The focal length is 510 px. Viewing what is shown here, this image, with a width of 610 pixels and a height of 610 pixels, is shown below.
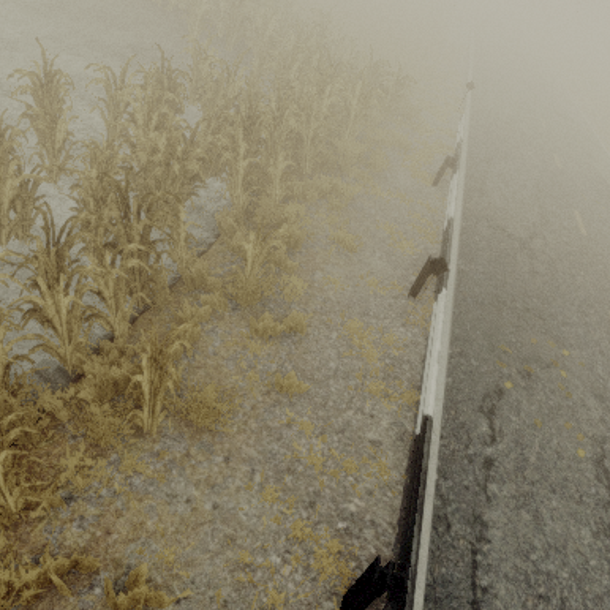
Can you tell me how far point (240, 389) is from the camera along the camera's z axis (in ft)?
20.5

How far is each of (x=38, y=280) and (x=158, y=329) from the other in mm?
1698

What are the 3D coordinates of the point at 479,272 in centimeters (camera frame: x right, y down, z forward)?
(346, -66, 959)

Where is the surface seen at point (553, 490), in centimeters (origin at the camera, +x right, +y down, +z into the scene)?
(311, 229, 617)

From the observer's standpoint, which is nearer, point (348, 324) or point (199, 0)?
point (348, 324)

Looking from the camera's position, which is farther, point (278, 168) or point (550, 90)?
point (550, 90)

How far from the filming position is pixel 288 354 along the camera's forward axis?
686cm

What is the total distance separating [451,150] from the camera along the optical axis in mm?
14458

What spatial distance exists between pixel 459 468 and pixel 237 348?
10.2ft

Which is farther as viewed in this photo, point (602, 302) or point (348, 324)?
point (602, 302)

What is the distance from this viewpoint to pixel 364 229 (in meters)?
9.78

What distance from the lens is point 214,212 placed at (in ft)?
30.0

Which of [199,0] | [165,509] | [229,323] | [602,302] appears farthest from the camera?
[199,0]

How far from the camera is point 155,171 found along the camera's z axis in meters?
7.26

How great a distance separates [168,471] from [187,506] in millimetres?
397

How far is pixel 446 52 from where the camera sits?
26631 millimetres

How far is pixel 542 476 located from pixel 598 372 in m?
2.97

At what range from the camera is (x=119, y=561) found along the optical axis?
4668 mm

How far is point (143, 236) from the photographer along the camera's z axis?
647 centimetres

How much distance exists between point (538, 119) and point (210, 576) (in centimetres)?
2255

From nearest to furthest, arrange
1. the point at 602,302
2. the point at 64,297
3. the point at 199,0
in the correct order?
the point at 64,297
the point at 602,302
the point at 199,0

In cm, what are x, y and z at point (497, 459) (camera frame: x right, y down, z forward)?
(244, 192, 631)
